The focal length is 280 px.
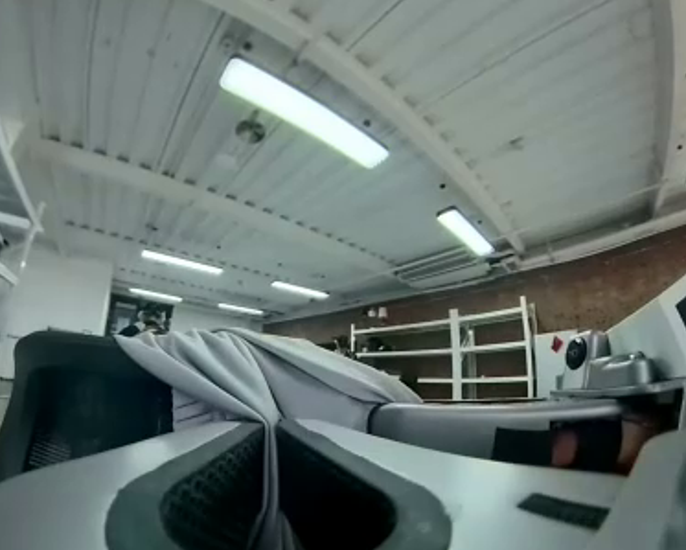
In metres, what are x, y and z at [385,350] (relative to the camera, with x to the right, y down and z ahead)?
(0.723, 1.233, 4.615)

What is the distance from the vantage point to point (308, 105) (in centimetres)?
143.5

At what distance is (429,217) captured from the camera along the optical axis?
130.16 inches

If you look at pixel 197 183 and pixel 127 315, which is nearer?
pixel 197 183

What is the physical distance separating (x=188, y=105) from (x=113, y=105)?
2.037 feet

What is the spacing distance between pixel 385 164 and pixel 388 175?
0.539 feet

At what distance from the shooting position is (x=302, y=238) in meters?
3.430

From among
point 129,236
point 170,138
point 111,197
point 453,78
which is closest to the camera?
point 453,78

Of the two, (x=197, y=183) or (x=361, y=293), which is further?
(x=361, y=293)

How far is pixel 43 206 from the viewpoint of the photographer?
3.654ft

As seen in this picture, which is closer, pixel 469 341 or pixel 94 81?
pixel 94 81

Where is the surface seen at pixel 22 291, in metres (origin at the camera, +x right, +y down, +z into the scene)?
(-4.853, 0.221, 2.481)

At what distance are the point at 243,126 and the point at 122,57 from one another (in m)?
0.974

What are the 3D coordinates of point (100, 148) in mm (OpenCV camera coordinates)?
(-2110, -1220, 1769)

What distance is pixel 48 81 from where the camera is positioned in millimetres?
1034

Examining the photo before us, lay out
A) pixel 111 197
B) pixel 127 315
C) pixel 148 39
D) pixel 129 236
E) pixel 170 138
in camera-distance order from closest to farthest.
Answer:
pixel 148 39, pixel 170 138, pixel 111 197, pixel 129 236, pixel 127 315

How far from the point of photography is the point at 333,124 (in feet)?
5.184

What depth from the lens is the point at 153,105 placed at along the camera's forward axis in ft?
5.105

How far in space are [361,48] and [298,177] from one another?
4.292 ft

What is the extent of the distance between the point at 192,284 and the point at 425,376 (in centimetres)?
410.8

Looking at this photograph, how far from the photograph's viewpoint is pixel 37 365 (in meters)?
0.112

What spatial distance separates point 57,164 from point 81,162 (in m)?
0.275

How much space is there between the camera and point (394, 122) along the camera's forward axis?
1.782m
